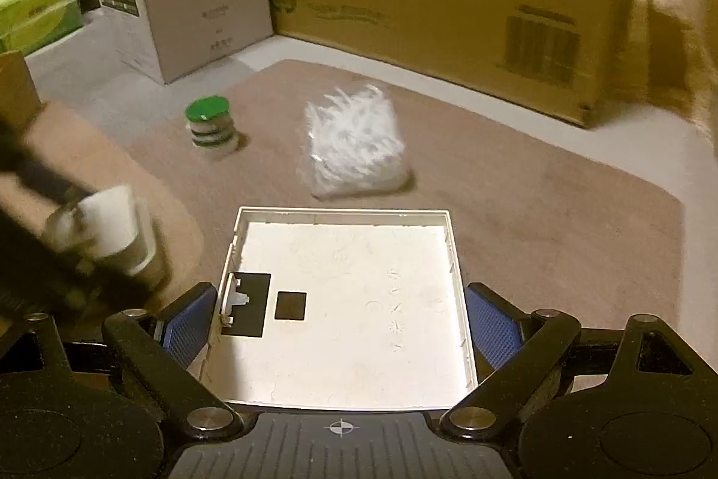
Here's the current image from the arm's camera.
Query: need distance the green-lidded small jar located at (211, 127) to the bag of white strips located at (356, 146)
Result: Approximately 0.095 meters.
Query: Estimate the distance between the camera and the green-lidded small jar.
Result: Approximately 0.275 meters.
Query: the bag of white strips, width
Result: Approximately 0.054 meters.
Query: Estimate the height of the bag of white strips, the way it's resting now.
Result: Approximately 0.024 meters.
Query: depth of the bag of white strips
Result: Approximately 0.253 meters.
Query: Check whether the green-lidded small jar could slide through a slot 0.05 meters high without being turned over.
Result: Yes.
